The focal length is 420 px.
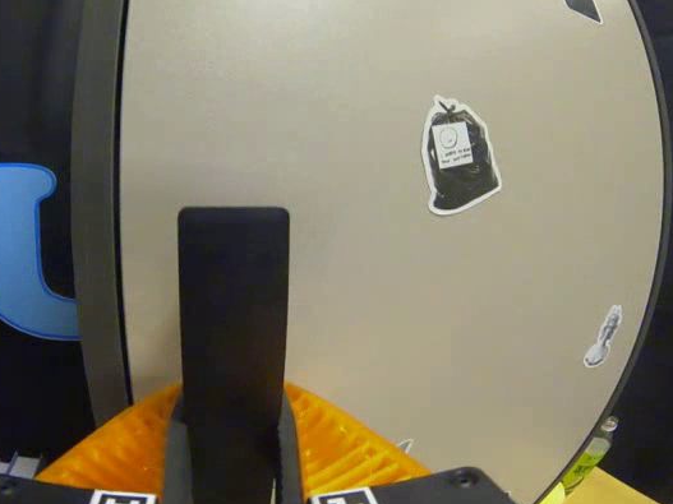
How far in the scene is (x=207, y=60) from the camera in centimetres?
12.8

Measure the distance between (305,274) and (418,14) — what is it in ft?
0.44

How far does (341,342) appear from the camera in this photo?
16.7cm

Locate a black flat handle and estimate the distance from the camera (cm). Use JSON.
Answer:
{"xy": [234, 308], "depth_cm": 10.5}

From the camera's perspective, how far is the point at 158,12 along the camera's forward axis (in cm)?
11.8

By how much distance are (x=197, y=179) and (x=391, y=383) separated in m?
0.13

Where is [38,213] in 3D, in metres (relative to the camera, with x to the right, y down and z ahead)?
(-0.390, -0.051, 0.451)

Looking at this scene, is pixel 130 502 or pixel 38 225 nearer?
pixel 130 502

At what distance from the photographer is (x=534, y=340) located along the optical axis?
8.24 inches

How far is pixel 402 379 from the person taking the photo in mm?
182

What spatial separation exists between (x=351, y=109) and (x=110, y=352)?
0.463 feet

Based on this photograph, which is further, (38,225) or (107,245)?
(38,225)

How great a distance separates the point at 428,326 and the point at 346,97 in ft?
0.37

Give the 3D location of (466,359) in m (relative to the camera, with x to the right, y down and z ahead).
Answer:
(0.066, 0.060, 0.193)

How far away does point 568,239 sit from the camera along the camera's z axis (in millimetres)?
204

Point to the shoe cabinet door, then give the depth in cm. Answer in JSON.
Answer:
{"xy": [379, 52], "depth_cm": 14.8}

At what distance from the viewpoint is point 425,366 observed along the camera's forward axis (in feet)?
0.61

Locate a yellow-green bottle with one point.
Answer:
(581, 471)

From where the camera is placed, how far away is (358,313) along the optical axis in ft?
0.55

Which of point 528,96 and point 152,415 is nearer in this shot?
point 152,415
